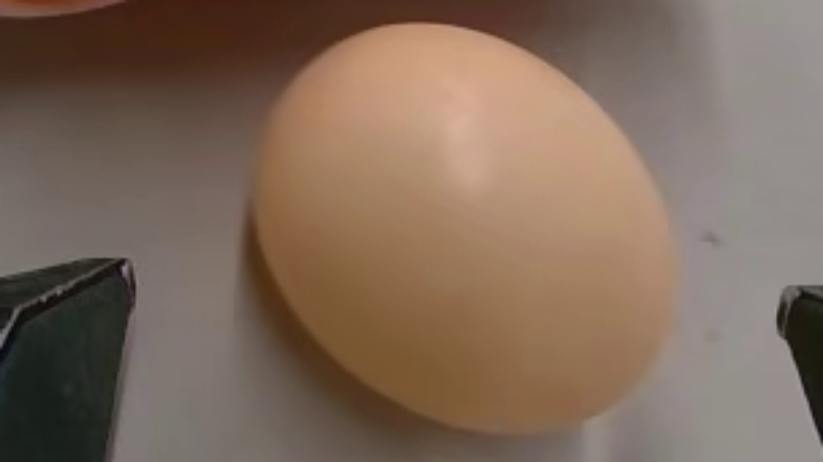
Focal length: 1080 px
[INFO] the egg near (465, 235) width: 5 centimeters
[INFO] distance camera to the egg near (465, 235): 10 centimeters
